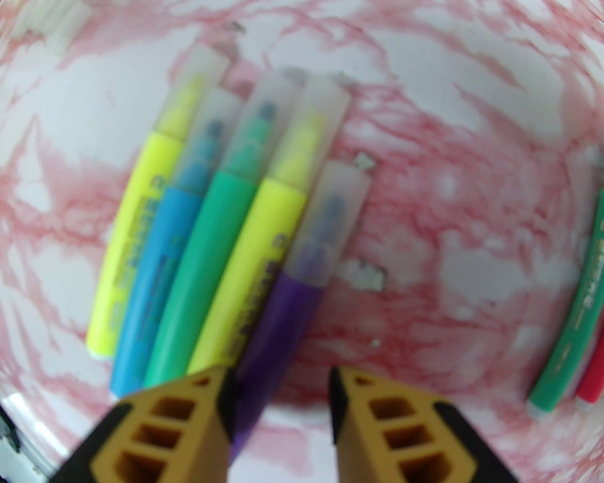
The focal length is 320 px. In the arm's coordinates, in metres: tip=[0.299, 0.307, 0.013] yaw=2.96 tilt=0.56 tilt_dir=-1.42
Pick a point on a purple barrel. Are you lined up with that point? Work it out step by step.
Purple barrel: pixel (277, 330)
Spot straight below the gripper: (296, 368)
Gap right in the picture ≈ -0.004 m
Gap up in the picture ≈ 0.019 m
Picture right, in the arm's axes = (cos(yaw), sin(yaw)) = (cos(2.96), sin(2.96)) = (-0.984, 0.181)
Picture up, in the arm's axes = (-sin(yaw), cos(yaw)) = (-0.181, -0.984)
Move = gap right × picture right + gap up × picture up = -0.004 × (-0.984, 0.181) + 0.019 × (-0.181, -0.984) = (0.000, -0.019) m
Target = tip + move = (0.299, 0.307) + (0.000, -0.019) = (0.299, 0.288) m
Distance to move = √(0.000² + (-0.019)²) = 0.019 m
Lined up (within 0.02 m)? 0.019 < 0.02, so yes
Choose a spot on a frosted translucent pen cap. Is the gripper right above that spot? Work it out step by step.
Frosted translucent pen cap: pixel (331, 221)
Spot straight below the gripper: (296, 368)
Gap right in the picture ≈ 0.012 m
Gap up in the picture ≈ 0.051 m
Picture right, in the arm's axes = (cos(yaw), sin(yaw)) = (cos(2.96), sin(2.96)) = (-0.984, 0.181)
Picture up, in the arm's axes = (-sin(yaw), cos(yaw)) = (-0.181, -0.984)
Move = gap right × picture right + gap up × picture up = 0.012 × (-0.984, 0.181) + 0.051 × (-0.181, -0.984) = (-0.021, -0.048) m
Target = tip + move = (0.299, 0.307) + (-0.021, -0.048) = (0.278, 0.259) m
Distance to move = √((-0.021)² + (-0.048)²) = 0.052 m
Lined up (within 0.02 m)? 0.052 ≥ 0.02, so no
